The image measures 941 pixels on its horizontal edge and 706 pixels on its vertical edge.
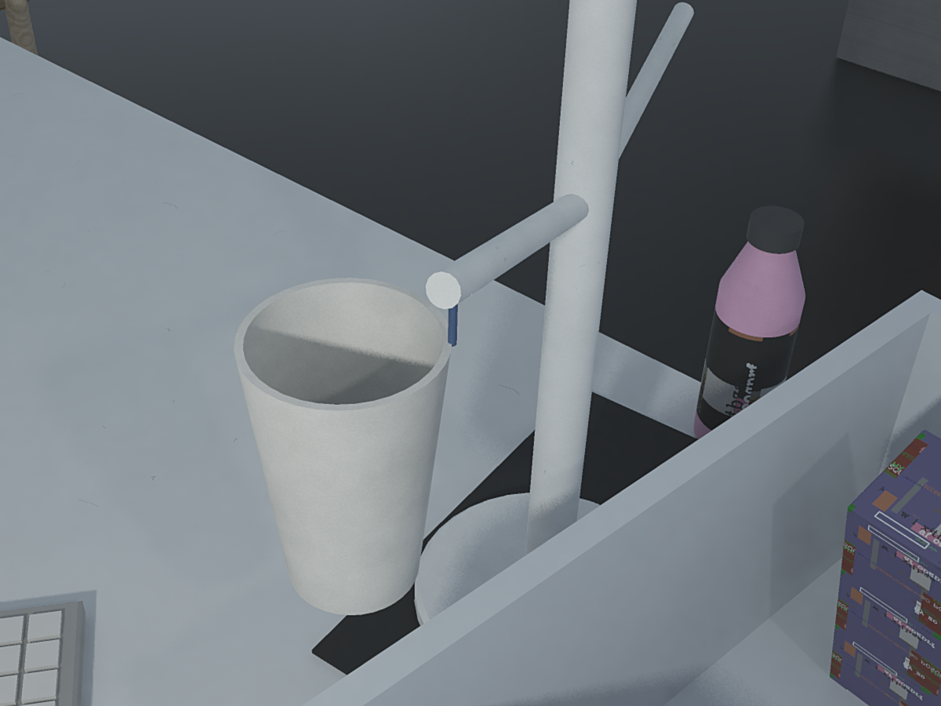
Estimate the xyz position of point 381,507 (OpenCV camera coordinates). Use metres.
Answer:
(-0.031, 0.054, 0.433)

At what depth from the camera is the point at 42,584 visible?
686mm

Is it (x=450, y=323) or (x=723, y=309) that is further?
(x=723, y=309)

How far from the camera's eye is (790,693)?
637 millimetres

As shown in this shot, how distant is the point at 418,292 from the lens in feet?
3.00

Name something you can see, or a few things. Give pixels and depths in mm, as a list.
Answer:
- cup (346,453): 409 mm

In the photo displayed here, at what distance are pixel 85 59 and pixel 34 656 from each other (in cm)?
239.9

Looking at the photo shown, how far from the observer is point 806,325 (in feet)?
6.82

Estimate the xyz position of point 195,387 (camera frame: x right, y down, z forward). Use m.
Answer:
(-0.181, 0.023, 0.823)

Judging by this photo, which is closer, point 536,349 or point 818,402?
point 818,402

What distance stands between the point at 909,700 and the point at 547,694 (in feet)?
0.63

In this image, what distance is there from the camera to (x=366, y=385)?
47.4 centimetres

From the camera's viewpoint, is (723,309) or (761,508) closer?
(761,508)

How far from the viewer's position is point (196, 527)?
723 mm

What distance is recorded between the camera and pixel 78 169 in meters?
1.04

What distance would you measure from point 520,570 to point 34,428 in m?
0.43

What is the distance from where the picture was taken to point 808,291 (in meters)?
2.16

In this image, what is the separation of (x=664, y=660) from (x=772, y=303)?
0.728ft
